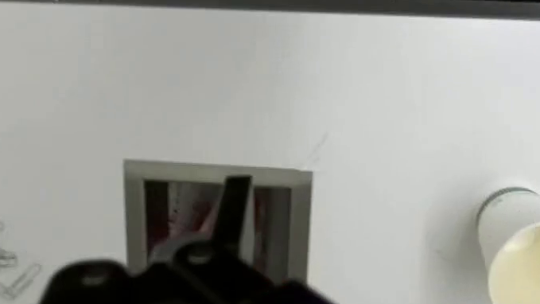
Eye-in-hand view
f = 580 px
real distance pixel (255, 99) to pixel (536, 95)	22.5 cm.
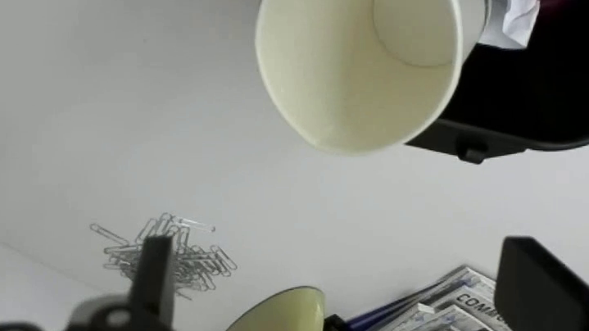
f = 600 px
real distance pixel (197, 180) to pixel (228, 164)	3.7 cm.
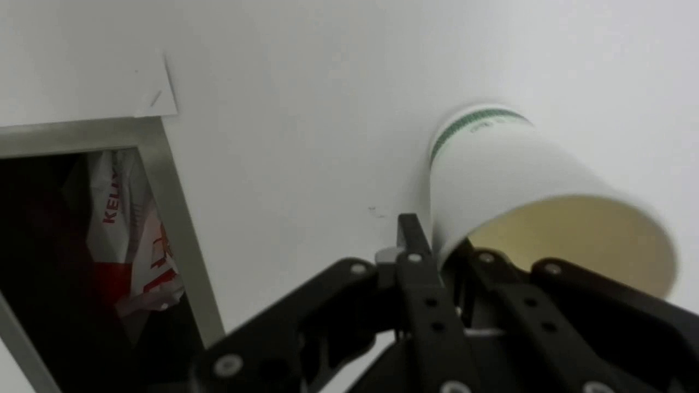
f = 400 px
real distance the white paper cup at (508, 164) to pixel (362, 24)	10.1 cm.
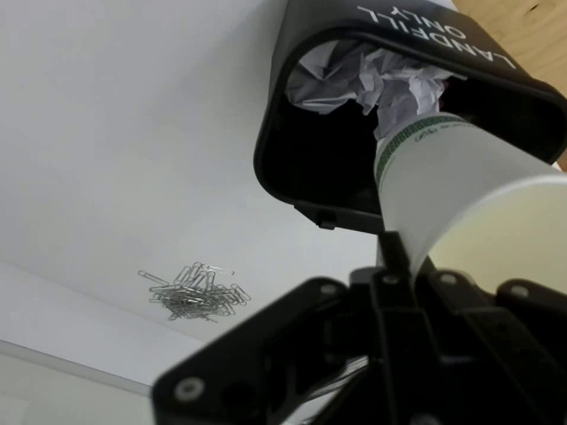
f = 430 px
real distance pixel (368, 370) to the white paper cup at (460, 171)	8.6 cm.
